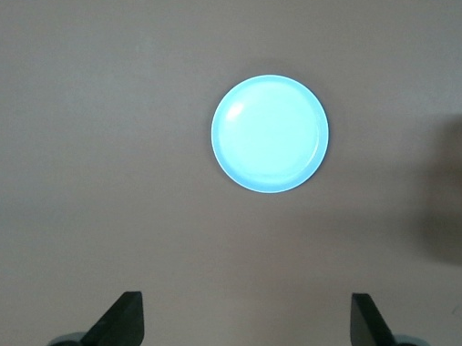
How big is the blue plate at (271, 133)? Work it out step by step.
True span ≈ 18.8 cm
Edge pixels: (269, 75), (269, 193)
Span in the image = 193 - 75 = 118 px
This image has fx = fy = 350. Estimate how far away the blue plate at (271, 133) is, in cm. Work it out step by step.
Distance from the camera = focal length × true span / span in the image = 350 × 18.8 / 118 = 55.8 cm
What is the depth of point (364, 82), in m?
0.568
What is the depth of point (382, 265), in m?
0.611
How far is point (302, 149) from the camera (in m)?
0.577
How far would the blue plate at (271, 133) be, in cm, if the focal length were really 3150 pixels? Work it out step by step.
Distance from the camera = focal length × true span / span in the image = 3150 × 18.8 / 118 = 501.9 cm
